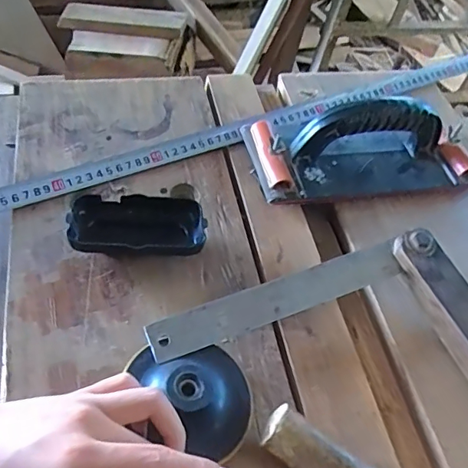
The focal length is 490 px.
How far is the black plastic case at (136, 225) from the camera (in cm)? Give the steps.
Edge pixels: (67, 223), (207, 225)
Physical span ≈ 11.7 cm
Span in pixels = √((207 - 67)² + (225 - 223)²) = 140 px
Distance from the camera = focal length × physical span / span in pixels = 490 × 11.7 / 140 = 41.0 cm
